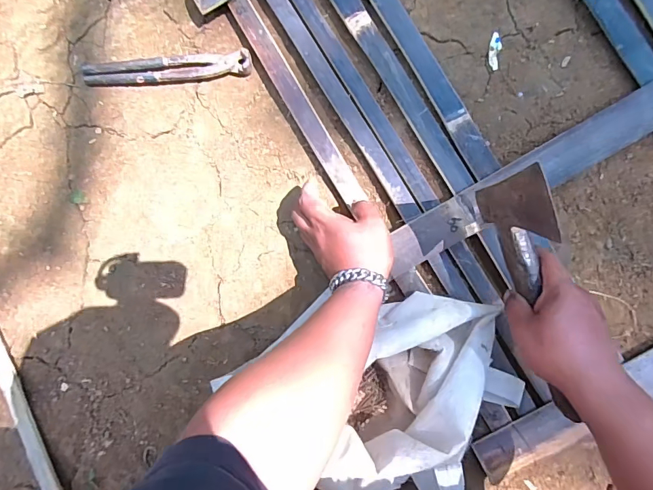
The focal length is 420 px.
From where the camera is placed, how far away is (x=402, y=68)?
523 mm

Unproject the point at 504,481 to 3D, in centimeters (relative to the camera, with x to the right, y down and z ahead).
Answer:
(22.0, 29.2, 51.5)

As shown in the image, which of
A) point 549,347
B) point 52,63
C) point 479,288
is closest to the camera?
point 549,347

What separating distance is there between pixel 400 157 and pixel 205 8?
1.033ft

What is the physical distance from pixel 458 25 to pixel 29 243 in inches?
25.09

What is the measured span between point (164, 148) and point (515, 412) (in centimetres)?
55.4

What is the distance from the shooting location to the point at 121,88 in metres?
0.556

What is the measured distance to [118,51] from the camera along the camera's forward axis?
21.96 inches

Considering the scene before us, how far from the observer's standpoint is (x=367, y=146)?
51.9 centimetres

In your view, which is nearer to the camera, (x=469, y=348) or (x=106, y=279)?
(x=469, y=348)

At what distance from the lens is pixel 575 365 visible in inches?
13.90

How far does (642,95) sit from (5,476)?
3.046 ft

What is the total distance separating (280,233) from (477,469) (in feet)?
1.254

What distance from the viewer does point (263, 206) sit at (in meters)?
0.539

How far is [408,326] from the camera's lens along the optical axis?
1.473 ft

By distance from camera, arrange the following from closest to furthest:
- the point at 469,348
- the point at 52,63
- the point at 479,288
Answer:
the point at 469,348
the point at 479,288
the point at 52,63

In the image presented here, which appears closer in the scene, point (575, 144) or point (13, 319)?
point (575, 144)

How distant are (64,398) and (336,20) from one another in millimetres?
612

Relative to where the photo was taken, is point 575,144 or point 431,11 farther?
point 431,11

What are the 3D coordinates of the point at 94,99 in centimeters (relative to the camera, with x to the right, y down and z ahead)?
(-31.1, -19.6, 56.0)

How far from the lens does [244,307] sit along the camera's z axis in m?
0.531

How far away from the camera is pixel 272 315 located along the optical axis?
53.0 cm

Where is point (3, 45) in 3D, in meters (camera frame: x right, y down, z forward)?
(-0.447, -0.276, 0.575)
